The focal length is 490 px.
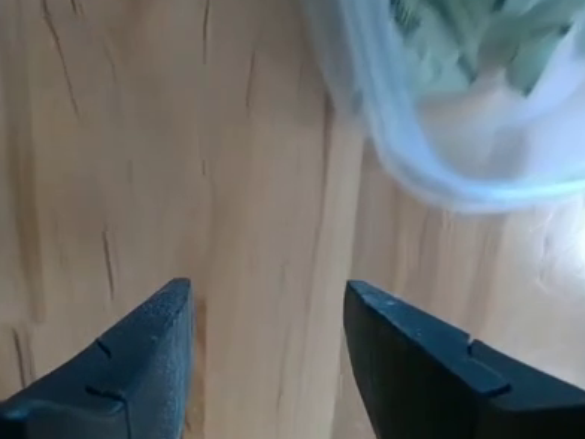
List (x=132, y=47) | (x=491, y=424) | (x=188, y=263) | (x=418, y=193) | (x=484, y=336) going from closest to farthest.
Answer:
(x=491, y=424) < (x=132, y=47) < (x=188, y=263) < (x=418, y=193) < (x=484, y=336)

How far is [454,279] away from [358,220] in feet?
0.141

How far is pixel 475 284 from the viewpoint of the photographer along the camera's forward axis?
17.1 centimetres

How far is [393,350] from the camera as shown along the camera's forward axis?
0.275 ft

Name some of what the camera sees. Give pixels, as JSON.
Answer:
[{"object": "bin", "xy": [476, 66]}]

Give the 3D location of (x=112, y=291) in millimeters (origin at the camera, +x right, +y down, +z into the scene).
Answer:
(-49, 20, 127)

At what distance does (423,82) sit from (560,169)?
0.249 ft

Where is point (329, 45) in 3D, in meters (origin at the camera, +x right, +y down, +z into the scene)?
(0.009, -0.046, 0.130)

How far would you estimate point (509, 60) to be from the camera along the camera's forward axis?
0.466 feet

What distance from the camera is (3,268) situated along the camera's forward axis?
0.115 m

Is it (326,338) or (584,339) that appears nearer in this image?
(326,338)

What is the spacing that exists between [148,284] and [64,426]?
0.092 metres

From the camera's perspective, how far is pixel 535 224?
0.567ft

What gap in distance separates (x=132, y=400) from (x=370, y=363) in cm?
4.9

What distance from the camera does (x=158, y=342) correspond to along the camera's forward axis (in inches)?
2.86

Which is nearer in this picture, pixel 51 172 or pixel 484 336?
pixel 51 172

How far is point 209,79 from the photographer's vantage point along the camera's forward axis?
0.397ft

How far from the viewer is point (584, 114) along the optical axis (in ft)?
0.547
